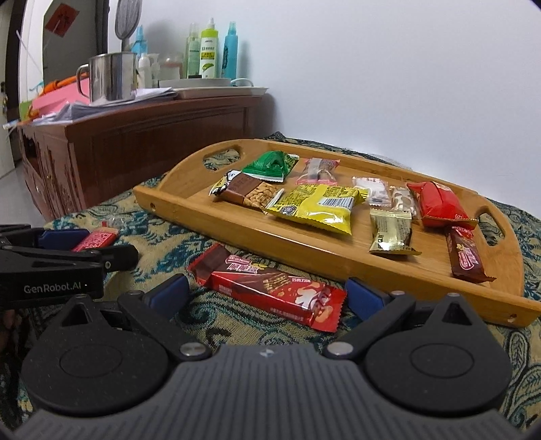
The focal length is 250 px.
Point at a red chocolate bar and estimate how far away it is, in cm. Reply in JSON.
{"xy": [310, 303], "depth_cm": 12.1}
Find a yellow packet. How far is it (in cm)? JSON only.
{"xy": [324, 206], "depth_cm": 20.4}
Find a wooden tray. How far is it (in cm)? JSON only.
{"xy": [181, 199], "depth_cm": 20.5}
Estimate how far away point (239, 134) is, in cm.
57.7
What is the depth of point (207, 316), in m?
0.136
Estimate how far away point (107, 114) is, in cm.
27.8
